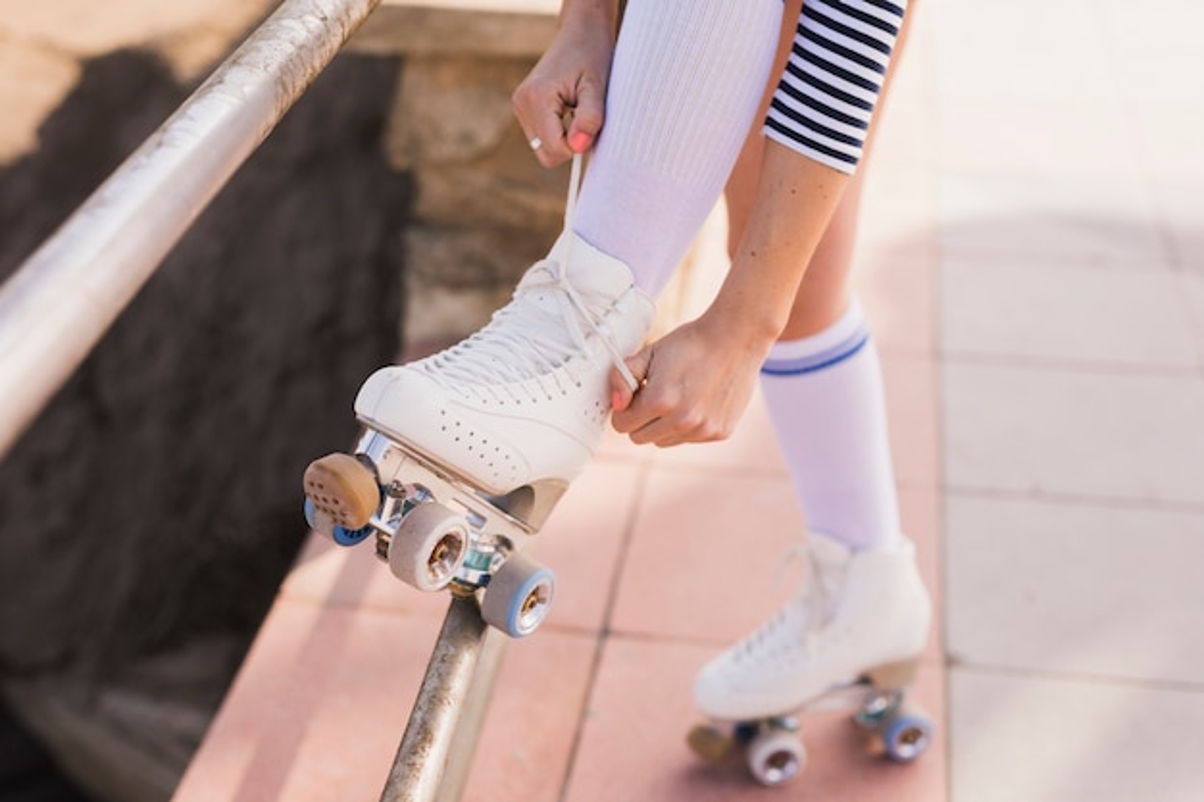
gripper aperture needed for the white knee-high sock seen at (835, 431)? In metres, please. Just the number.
0.100
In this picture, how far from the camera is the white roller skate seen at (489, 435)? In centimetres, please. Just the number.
164.7
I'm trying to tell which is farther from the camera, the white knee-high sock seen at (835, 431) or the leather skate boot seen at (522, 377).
white knee-high sock
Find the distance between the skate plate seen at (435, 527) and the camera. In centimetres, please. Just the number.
159.8
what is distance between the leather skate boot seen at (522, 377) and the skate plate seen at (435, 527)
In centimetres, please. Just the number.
15.0
